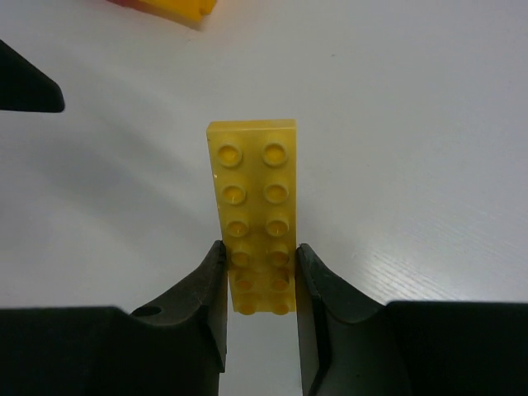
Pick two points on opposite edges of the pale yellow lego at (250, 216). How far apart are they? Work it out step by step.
Actual size ≈ 2.9 cm
Edges: (219, 216), (294, 216)
Size in pixels = 294 - 219 = 75 px
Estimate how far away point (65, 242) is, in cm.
37.5
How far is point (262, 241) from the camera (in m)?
0.13
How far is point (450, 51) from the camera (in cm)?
31.5
